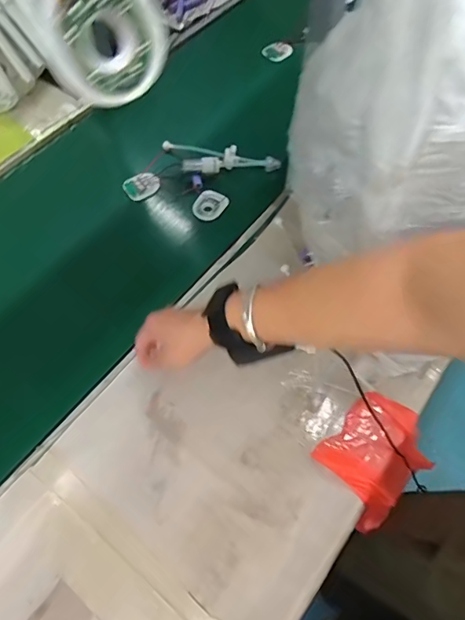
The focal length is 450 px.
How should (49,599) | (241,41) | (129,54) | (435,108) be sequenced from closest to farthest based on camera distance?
(129,54) < (435,108) < (49,599) < (241,41)

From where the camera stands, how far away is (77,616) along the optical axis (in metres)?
0.47

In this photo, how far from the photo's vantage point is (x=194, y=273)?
80.3cm

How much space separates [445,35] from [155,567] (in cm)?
55.4

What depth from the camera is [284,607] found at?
467 mm

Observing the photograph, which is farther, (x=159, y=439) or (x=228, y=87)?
(x=228, y=87)

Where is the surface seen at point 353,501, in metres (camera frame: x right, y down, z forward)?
(0.140, 0.222, 0.520)

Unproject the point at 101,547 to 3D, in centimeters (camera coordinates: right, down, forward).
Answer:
(-14.6, 26.5, 50.0)

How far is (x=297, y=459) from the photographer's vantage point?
54.4 cm

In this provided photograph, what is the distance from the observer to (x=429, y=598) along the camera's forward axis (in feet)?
1.78

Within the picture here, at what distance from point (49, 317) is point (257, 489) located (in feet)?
1.48

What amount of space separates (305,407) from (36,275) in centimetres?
49.9

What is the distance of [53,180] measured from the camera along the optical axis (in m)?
0.76

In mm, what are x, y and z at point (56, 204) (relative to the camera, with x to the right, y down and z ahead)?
(-302, -181, 767)

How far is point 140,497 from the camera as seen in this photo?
0.53 meters

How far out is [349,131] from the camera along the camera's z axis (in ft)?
1.22

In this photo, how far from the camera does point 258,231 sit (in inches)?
27.81

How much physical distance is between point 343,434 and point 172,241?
17.23 inches

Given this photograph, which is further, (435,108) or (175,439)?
(175,439)

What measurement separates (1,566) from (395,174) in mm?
560

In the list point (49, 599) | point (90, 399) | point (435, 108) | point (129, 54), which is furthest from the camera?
point (90, 399)

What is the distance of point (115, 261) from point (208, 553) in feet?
1.62

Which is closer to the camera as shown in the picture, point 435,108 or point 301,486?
point 435,108
